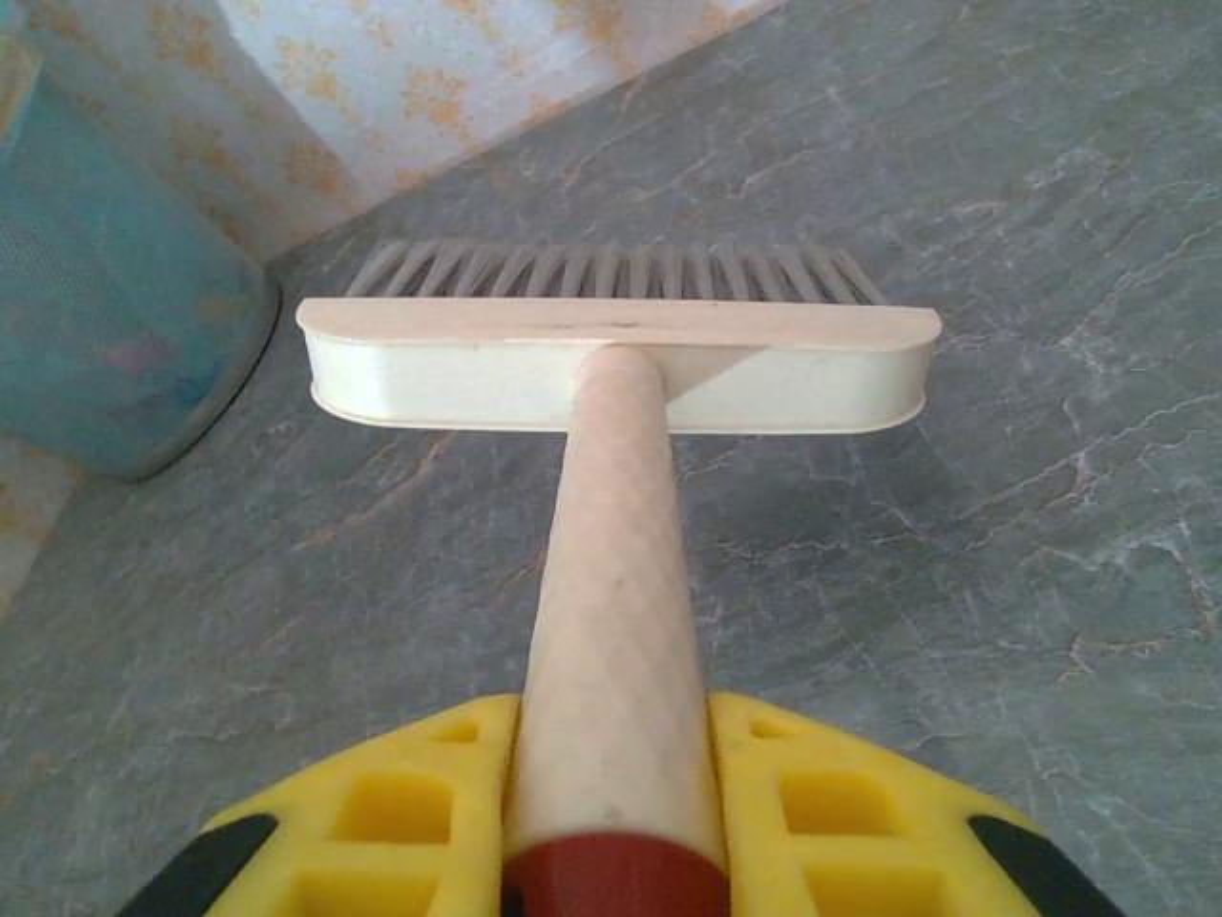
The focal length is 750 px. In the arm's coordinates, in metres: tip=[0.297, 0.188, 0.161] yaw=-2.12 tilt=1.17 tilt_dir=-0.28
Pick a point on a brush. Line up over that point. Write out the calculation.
Brush: at (615, 365)
Where the gripper would land: (621, 733)
Offset right in the picture ~ -0.012 m
Offset up in the picture ~ 0.082 m
Picture right, in the arm's axes = (cos(yaw), sin(yaw)) = (cos(-2.12), sin(-2.12)) = (-0.522, -0.853)
Picture up, in the arm's axes = (-sin(yaw), cos(yaw)) = (0.853, -0.522)
Move = offset right * picture right + offset up * picture up = -0.012 * (-0.522, -0.853) + 0.082 * (0.853, -0.522) = (0.076, -0.033) m
Target = tip + move = (0.297, 0.188) + (0.076, -0.033) = (0.373, 0.155) m
Distance to move = sqrt(0.076**2 + (-0.033)**2) = 0.083 m
Lined up before the move (within 0.02 m)? 0.083 >= 0.02, so no
